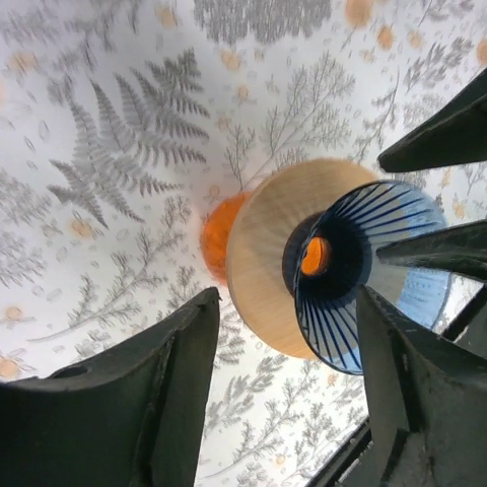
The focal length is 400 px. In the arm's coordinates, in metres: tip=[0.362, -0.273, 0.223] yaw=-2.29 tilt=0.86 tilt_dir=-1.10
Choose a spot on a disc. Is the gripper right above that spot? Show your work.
Disc: pixel (280, 212)
Going straight down, the gripper lands at: (237, 271)
Error right in the picture ≈ 0.025 m
Error up in the picture ≈ 0.031 m
Picture right, in the arm's axes = (cos(yaw), sin(yaw)) = (cos(-2.29), sin(-2.29)) = (-0.659, -0.752)
Picture up, in the arm's axes = (-sin(yaw), cos(yaw)) = (0.752, -0.659)
Move = error right × picture right + error up × picture up = 0.025 × (-0.659, -0.752) + 0.031 × (0.752, -0.659) = (0.007, -0.039) m
Target = tip + move = (0.362, -0.273) + (0.007, -0.039) = (0.369, -0.312) m
Length of the move = √(0.007² + (-0.039)²) = 0.040 m
Lined up (within 0.02 m)? 0.040 ≥ 0.02, so no
